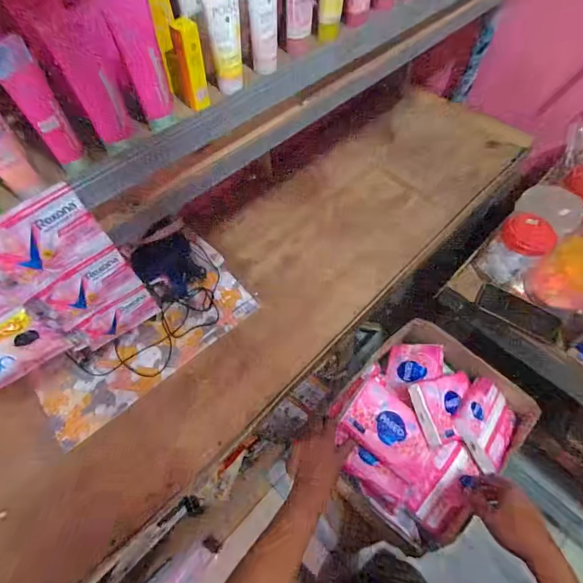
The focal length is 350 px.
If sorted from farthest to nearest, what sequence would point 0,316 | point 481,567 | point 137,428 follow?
point 481,567 > point 137,428 > point 0,316

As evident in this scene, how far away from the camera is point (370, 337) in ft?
2.772

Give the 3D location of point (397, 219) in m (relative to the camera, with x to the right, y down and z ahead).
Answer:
(0.278, -0.190, 0.945)

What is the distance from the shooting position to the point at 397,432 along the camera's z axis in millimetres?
652

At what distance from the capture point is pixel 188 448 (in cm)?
70.7

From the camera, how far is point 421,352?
2.589 ft

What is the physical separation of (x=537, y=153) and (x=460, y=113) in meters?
0.265

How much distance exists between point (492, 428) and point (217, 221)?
2.444 ft

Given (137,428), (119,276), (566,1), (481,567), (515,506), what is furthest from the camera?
(481,567)

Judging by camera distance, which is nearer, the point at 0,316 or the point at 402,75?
the point at 0,316

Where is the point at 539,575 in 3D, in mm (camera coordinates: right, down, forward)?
(291, 334, 435)

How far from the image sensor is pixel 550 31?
0.967 metres

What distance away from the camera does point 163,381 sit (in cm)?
73.0

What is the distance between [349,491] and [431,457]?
15.5cm

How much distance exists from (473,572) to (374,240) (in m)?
1.124

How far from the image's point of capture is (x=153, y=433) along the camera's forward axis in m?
0.710

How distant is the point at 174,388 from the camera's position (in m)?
0.727

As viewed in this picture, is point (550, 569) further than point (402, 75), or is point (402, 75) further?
point (402, 75)

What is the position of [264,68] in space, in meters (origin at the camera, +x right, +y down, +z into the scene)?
(-0.043, -0.348, 0.547)

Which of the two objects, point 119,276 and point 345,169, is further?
point 345,169

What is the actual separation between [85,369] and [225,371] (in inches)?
11.72

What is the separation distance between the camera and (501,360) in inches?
31.82

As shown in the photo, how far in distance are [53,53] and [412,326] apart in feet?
2.541
